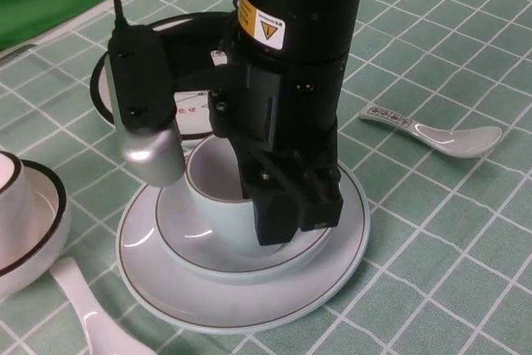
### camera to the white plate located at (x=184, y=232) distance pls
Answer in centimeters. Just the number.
44.9

